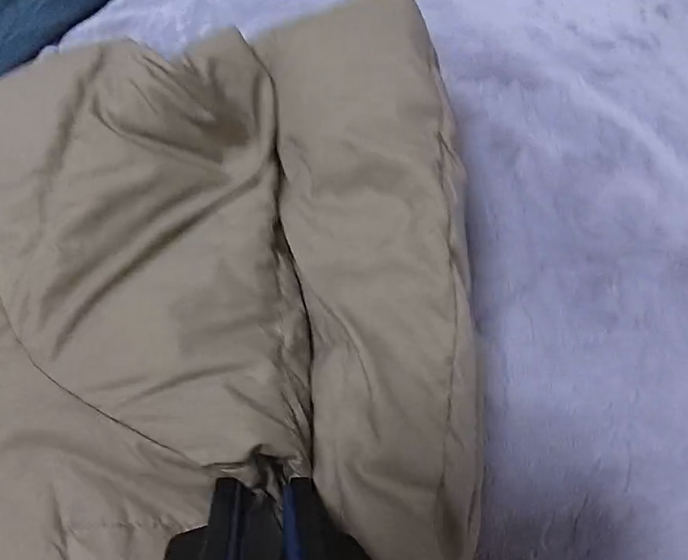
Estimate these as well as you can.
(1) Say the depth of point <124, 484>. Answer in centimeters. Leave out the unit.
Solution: 11.7
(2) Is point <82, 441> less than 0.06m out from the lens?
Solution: No.
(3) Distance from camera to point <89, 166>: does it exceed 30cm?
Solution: No.
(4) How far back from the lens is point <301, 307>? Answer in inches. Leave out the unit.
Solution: 5.4
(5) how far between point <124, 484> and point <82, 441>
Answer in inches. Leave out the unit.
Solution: 0.8
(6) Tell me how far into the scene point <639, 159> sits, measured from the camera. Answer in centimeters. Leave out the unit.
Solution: 16.9
